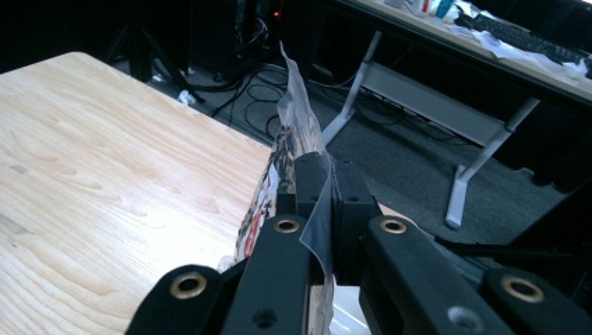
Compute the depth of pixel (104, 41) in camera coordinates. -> around 133.5 cm
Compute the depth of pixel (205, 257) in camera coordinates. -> around 40.0 cm
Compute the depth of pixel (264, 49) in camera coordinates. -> around 188.7 cm
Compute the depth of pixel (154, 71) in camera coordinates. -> around 160.9 cm
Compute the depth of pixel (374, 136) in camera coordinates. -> around 172.2 cm
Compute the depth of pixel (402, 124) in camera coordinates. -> around 186.2 cm
